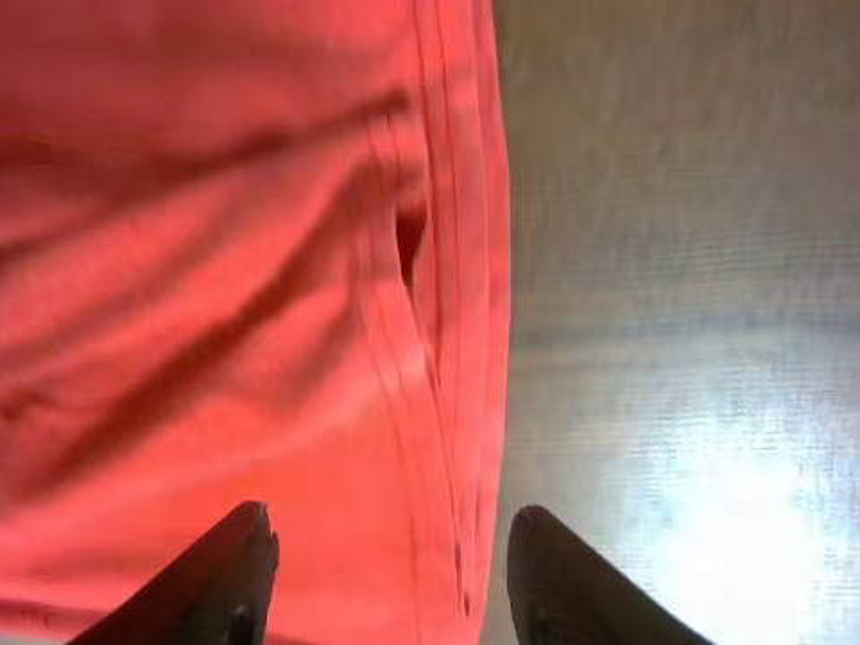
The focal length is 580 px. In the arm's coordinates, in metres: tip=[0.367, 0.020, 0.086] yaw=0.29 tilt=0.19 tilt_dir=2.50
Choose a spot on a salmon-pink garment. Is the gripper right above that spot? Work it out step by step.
Salmon-pink garment: at (165, 244)
Spot straight below the gripper: (423, 353)
Error right in the image ≈ -0.080 m
Error up in the image ≈ 0.032 m
Image right, in the arm's axes = (cos(yaw), sin(yaw)) = (cos(0.29), sin(0.29)) = (0.958, 0.286)
Image up, in the arm's axes = (-sin(yaw), cos(yaw)) = (-0.286, 0.958)
Move = error right × image right + error up × image up = -0.080 × (0.958, 0.286) + 0.032 × (-0.286, 0.958) = (-0.086, 0.008) m
Goal = tip + move = (0.367, 0.020) + (-0.086, 0.008) = (0.281, 0.028) m
Length of the move = √((-0.086)² + 0.008²) = 0.086 m
Lined up (within 0.02 m)? 0.086 ≥ 0.02, so no
